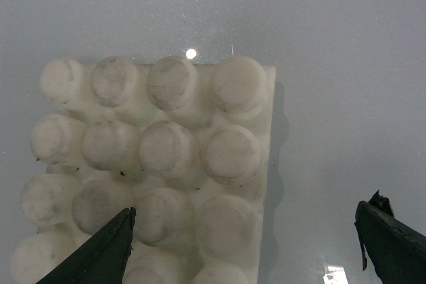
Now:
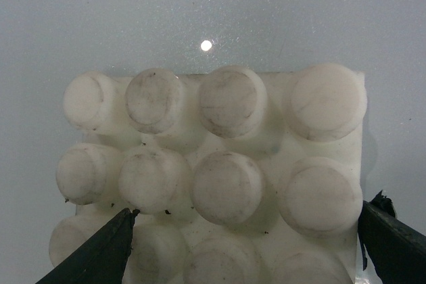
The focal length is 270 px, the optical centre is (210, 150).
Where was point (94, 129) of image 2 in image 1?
[64, 103]
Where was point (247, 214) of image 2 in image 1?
[178, 168]
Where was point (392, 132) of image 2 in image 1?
[300, 115]
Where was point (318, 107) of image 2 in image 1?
[233, 87]
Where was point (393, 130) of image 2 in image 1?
[301, 113]
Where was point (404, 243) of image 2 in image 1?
on the gripper
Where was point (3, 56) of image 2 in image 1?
out of view
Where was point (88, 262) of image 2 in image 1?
on the gripper
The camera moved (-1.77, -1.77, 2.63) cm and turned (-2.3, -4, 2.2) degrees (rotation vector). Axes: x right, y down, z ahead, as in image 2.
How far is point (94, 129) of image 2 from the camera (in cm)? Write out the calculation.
In image 1: (64, 103)
Lens distortion: small
With the camera's turn undone = (64, 103) rotated by (2.3, 4, -2.2) degrees = (85, 99)
Parallax in y = 99 - 129 = -30 px
Pixels from centre = 99 - 150 = -51 px
Depth = (focal length · move down - pixels from centre · move ahead) / parallax = (270 · (-1.77) - (-51) · 2.63) / (-30) = (-477.9 - (-134.13)) / (-30) = -343.77 / (-30) = 11.5 cm
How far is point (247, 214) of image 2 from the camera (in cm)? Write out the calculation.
In image 1: (178, 168)
Lens distortion: small
With the camera's turn undone = (178, 168) rotated by (2.3, 4, -2.2) degrees = (198, 158)
Parallax in y = 158 - 214 = -56 px
Pixels from centre = 158 - 150 = 8 px
Depth = (focal length · move down - pixels from centre · move ahead) / parallax = (270 · (-1.77) - 8 · 2.63) / (-56) = (-477.9 - 21.04) / (-56) = -498.94 / (-56) = 8.9 cm
